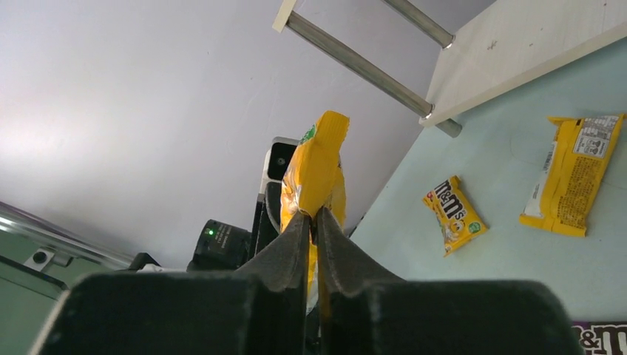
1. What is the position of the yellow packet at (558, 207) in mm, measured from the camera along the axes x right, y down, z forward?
[237, 29, 308]
